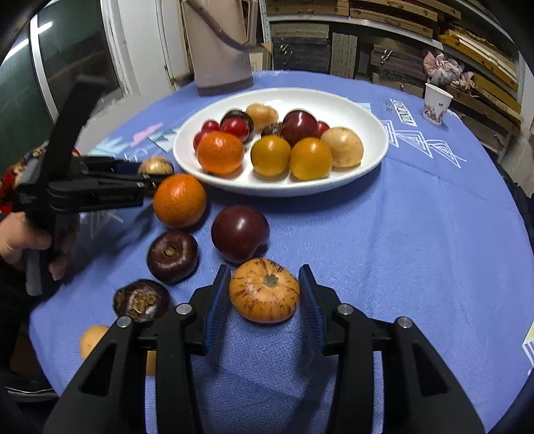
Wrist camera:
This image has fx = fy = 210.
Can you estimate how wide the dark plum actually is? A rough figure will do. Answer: 0.04 metres
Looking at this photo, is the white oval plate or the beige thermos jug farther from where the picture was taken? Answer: the beige thermos jug
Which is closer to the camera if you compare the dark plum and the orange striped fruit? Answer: the orange striped fruit
